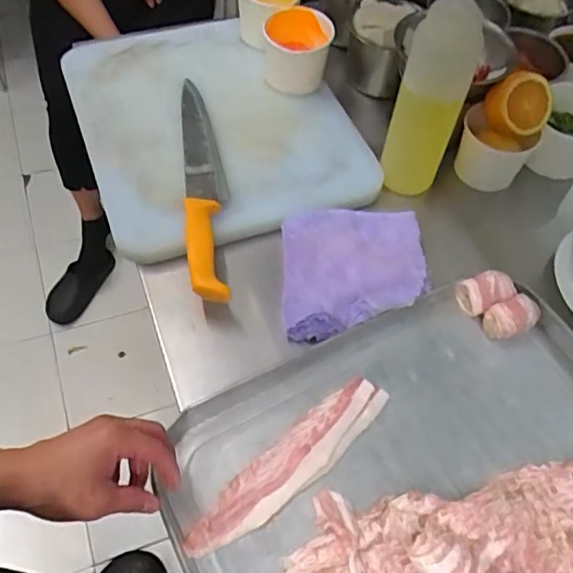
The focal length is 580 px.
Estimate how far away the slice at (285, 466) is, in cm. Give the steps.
Opposite edges: (187, 555), (377, 390)
Actual size ≈ 23.4 cm
Size in pixels = √((377 - 187)² + (555 - 390)²) = 252 px
Depth = focal length × actual size / size in pixels = 580 × 23.4 / 252 = 53.9 cm
